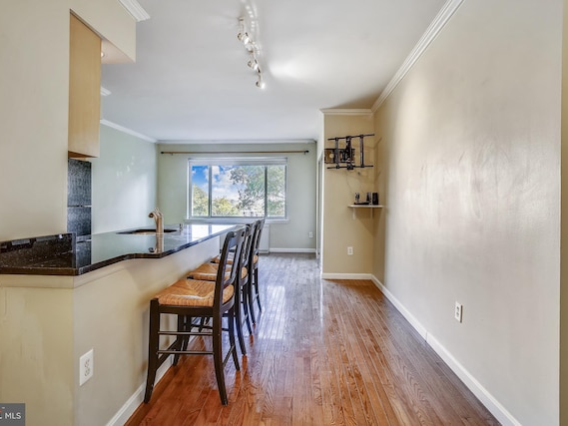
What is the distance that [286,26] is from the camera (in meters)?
2.49

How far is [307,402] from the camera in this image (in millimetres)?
1806

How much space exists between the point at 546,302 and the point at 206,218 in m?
6.55

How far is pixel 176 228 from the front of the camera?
3.14 m

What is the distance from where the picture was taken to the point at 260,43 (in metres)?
2.74

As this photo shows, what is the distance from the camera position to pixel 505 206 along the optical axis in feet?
5.41

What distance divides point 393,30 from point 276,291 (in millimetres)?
2989

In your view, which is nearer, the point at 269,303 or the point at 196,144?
the point at 269,303

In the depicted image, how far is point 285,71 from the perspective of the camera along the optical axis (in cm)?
334

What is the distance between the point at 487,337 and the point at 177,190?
21.5ft

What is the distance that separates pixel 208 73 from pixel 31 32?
2168 mm

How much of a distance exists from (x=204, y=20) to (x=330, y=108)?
253cm

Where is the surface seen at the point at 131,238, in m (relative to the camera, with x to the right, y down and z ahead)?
(-1.01, 0.17, 2.13)

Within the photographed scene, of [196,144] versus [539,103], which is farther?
[196,144]

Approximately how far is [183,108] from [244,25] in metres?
2.48

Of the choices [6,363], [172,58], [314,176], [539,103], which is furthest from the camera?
[314,176]

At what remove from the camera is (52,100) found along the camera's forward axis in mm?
1455

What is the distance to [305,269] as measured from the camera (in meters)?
5.44

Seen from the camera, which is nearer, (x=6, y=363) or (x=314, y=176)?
(x=6, y=363)

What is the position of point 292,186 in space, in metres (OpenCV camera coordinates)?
(0.19, -0.59, 7.13)

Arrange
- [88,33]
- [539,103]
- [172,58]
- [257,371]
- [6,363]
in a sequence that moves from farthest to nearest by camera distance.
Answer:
[172,58]
[257,371]
[88,33]
[539,103]
[6,363]

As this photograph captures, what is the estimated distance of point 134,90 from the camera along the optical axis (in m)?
3.88

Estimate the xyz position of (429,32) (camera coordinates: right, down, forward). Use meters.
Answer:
(1.11, -1.38, 2.51)
